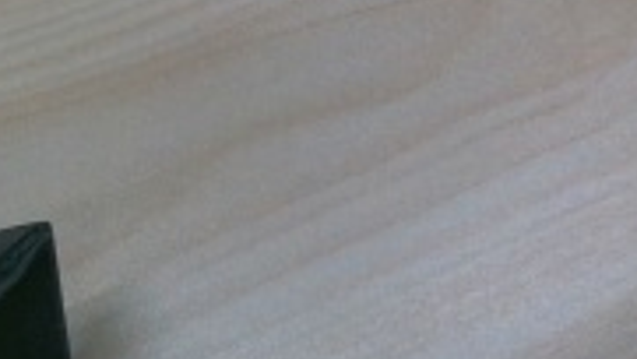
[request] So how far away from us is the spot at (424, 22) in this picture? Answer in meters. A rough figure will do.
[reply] 0.12m.
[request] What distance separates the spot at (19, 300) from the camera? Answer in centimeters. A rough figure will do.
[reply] 8cm.
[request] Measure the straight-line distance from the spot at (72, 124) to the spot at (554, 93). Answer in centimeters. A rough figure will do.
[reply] 7cm.
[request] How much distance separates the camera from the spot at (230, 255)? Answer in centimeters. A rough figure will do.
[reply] 11cm.
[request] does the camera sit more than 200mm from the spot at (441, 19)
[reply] No.
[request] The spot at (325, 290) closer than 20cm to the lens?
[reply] Yes.
